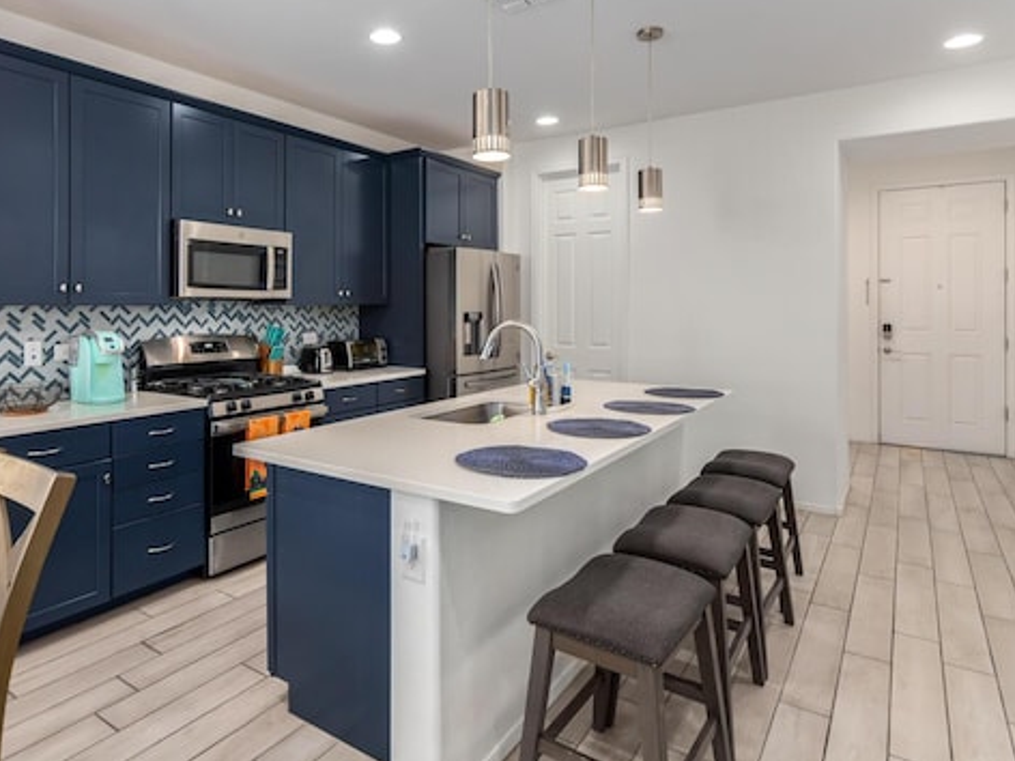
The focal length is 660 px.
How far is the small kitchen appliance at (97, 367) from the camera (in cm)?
306.6
